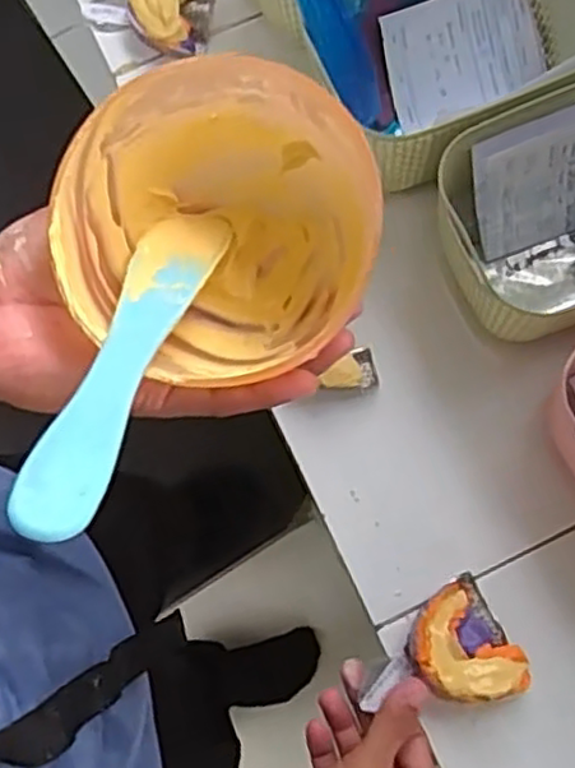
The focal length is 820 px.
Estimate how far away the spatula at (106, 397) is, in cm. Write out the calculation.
Edges: (196, 214), (33, 540)
Actual size ≈ 13.0 cm
Apparent size = √((196 − 33)² + (540 − 214)²) = 364 px
Distance = focal length × actual size ÷ apparent size = 820 × 13.0 ÷ 364 = 29.3 cm
